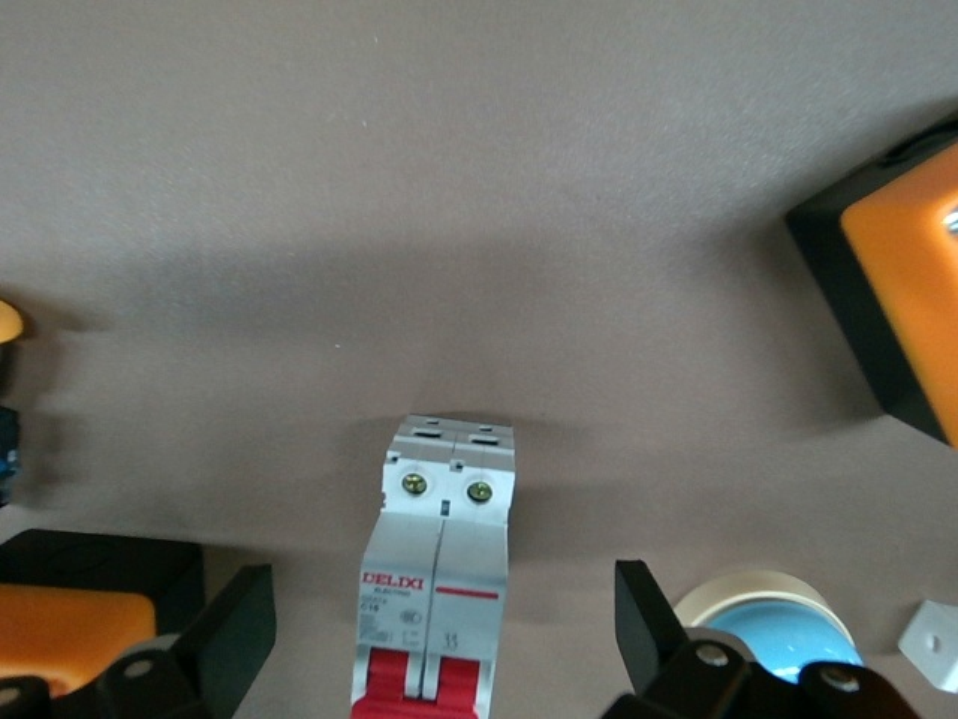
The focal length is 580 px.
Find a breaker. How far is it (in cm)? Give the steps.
Pixel: (434, 572)
Opposite edges: (362, 565), (507, 576)
Size in the image = √((507 − 362)² + (576 − 565)²) = 145 px
Real size ≈ 3.5 cm
Depth = focal length × real size ÷ size in the image = 580 × 3.5 ÷ 145 = 14.0 cm
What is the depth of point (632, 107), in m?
0.171
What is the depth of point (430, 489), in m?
0.157
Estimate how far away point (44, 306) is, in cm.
19.4
